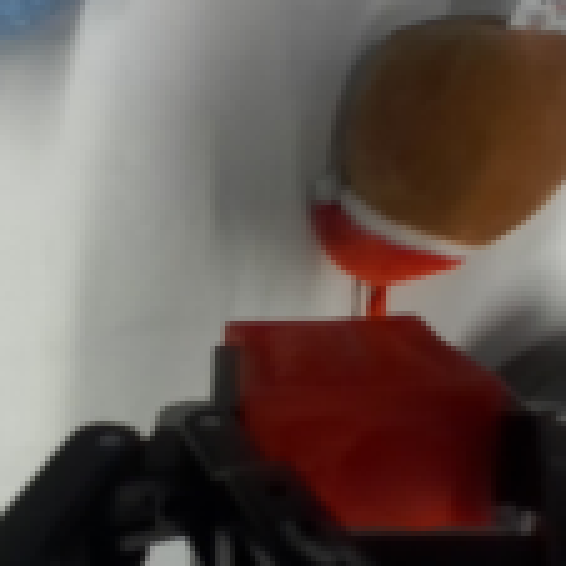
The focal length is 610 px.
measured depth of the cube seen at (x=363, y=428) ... 125 mm
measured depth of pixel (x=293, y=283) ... 322 mm
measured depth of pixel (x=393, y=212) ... 263 mm
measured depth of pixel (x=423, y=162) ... 248 mm
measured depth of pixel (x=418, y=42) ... 252 mm
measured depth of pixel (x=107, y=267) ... 307 mm
